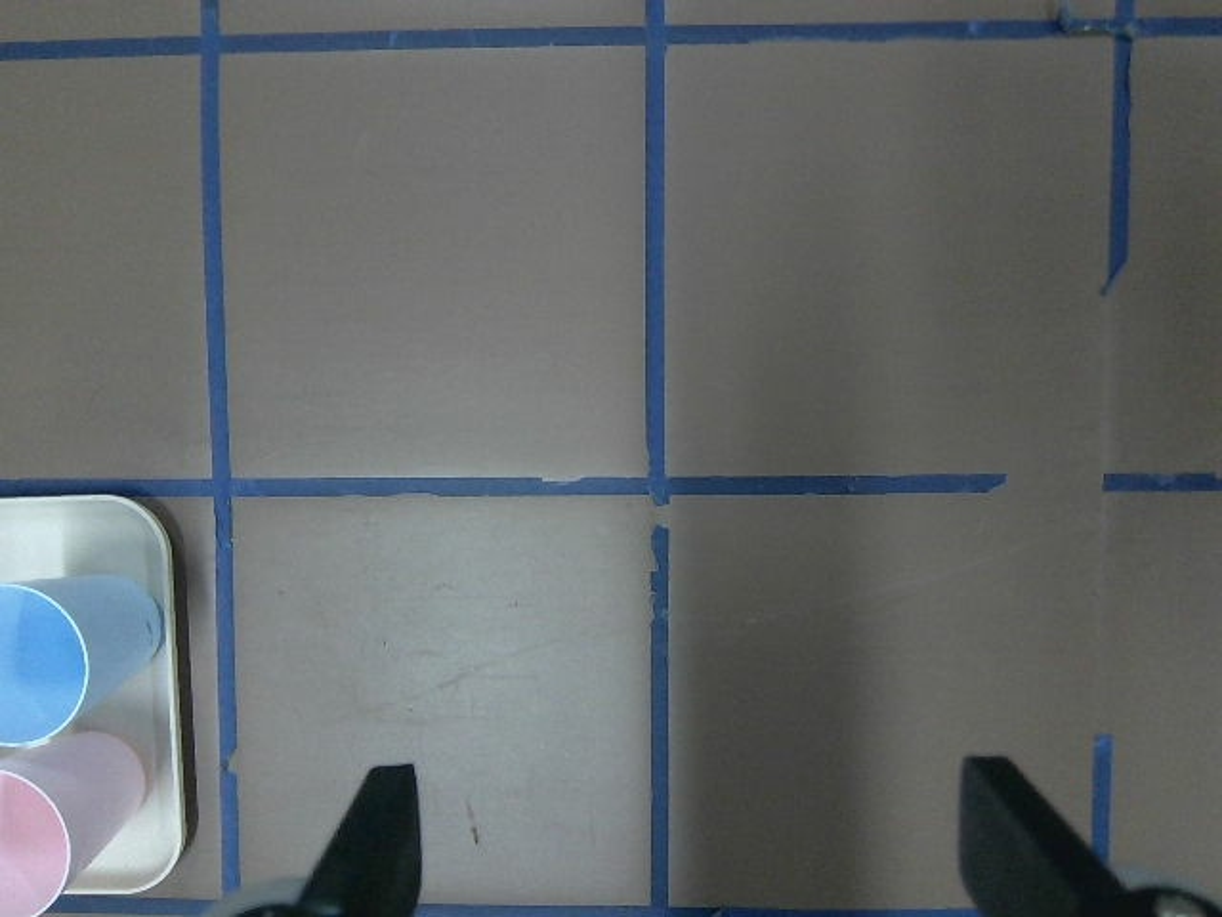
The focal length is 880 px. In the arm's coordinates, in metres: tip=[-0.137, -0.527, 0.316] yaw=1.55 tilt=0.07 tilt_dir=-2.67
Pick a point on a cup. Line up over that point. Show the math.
Cup: at (79, 635)
Going straight down, the gripper lands at: (659, 540)
Error right in the picture ~ -0.277 m
Error up in the picture ~ -0.033 m
Picture right, in the arm's axes = (cos(yaw), sin(yaw)) = (cos(1.55), sin(1.55)) = (0.021, 1.000)
Picture up, in the arm's axes = (-sin(yaw), cos(yaw)) = (-1.000, 0.021)
Move = error right * picture right + error up * picture up = -0.277 * (0.021, 1.000) + (-0.033) * (-1.000, 0.021) = (0.027, -0.278) m
Goal = tip + move = (-0.137, -0.527) + (0.027, -0.278) = (-0.110, -0.805) m
Length of the move = sqrt(0.027**2 + (-0.278)**2) = 0.279 m
Already lined up (within 0.02 m)? 0.279 >= 0.02, so no
